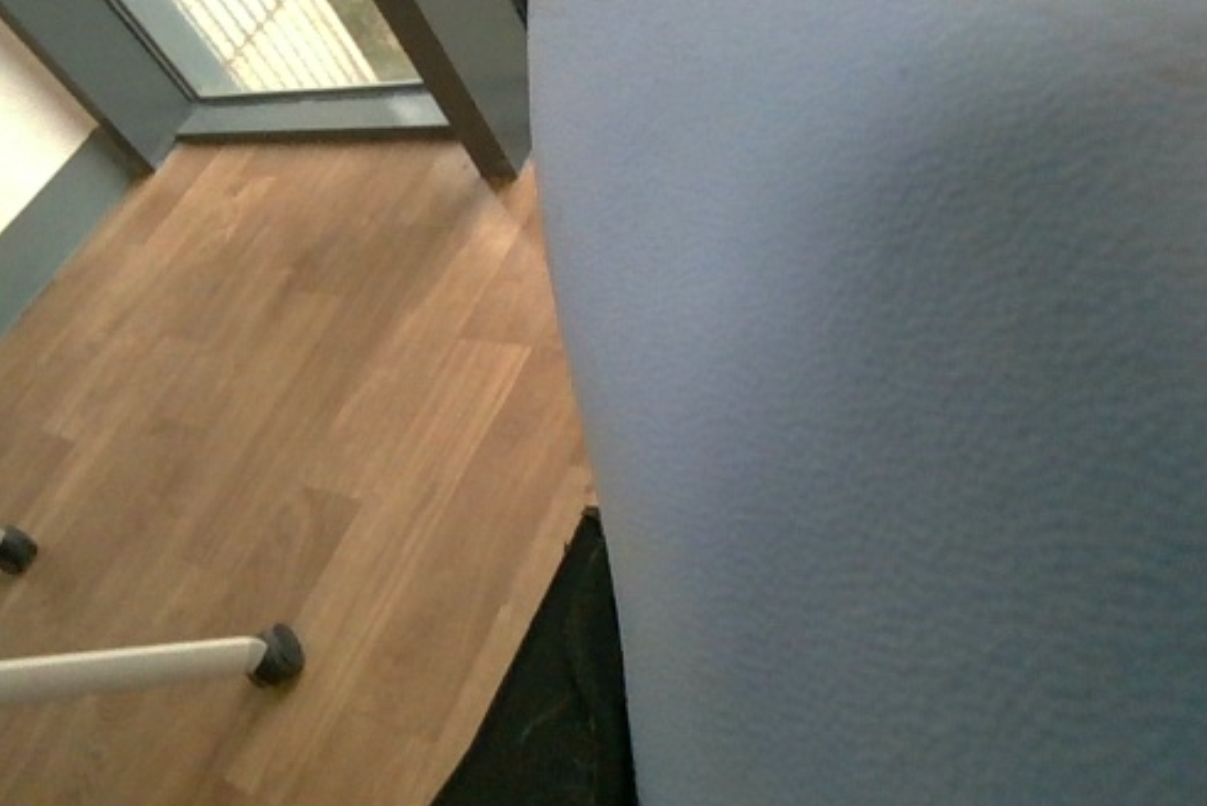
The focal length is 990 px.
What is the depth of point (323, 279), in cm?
124.5
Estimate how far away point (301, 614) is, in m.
0.892
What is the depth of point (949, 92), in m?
0.065
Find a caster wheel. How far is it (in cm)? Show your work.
Pixel: (284, 651)
Endpoints: (272, 687), (287, 627)
Apparent size = √((287 − 272)² + (687 − 627)²) = 62 px
Actual size ≈ 5.1 cm
Depth = focal length × actual size / apparent size = 990 × 5.1 / 62 = 81.4 cm
